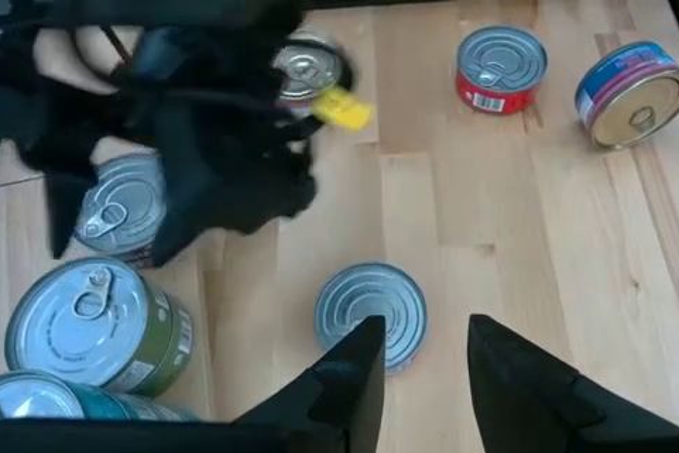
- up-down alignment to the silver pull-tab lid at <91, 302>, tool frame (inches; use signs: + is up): -2.5
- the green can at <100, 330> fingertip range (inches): 9.2
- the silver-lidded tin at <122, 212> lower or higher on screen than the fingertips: higher
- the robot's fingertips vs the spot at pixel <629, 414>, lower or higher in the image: higher
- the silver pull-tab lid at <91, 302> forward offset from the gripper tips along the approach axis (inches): 5.9
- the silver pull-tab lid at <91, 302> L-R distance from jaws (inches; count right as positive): -7.4
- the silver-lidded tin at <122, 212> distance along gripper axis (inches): 8.8
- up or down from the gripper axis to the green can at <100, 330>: down
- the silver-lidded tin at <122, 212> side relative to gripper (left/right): left
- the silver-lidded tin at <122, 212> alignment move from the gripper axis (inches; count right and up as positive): [-7.9, -1.0]
